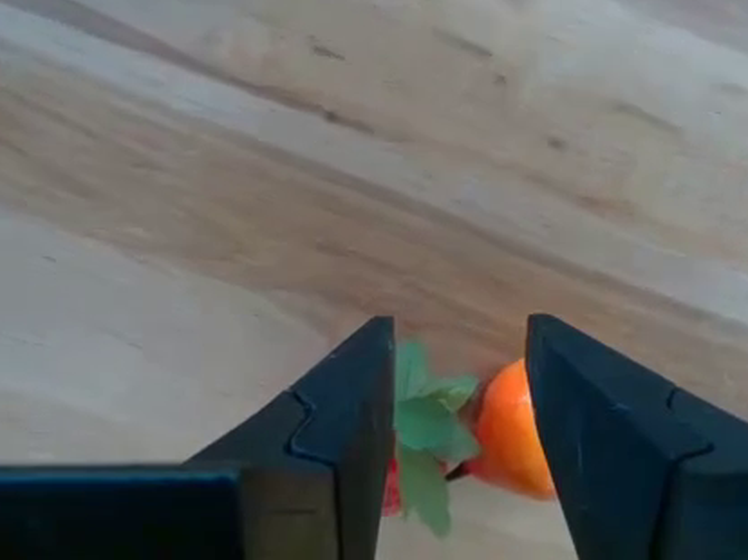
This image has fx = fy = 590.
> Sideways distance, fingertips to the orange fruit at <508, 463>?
right: 1.0 cm
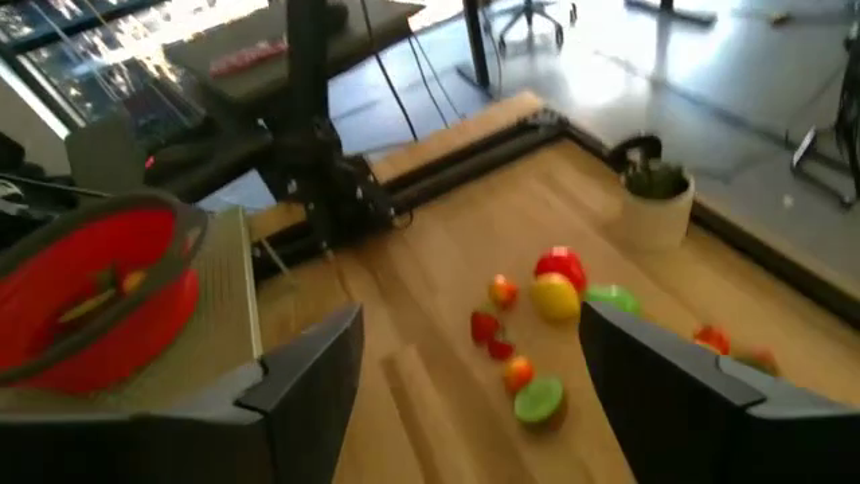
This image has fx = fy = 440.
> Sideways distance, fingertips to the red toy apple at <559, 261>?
right: 12.7 cm
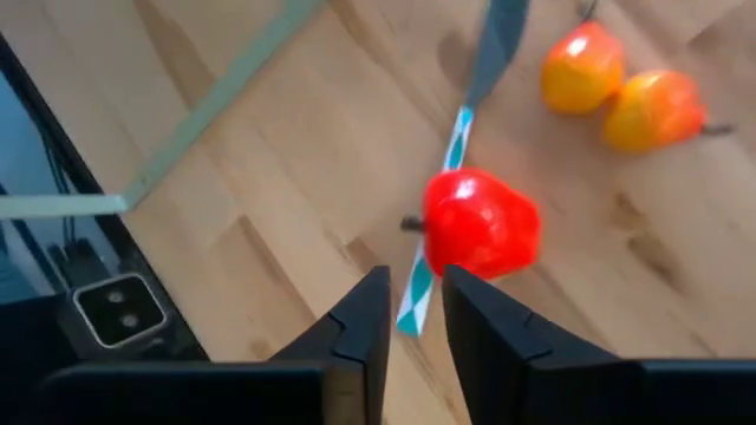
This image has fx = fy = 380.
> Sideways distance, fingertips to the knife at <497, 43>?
right: 4.3 cm
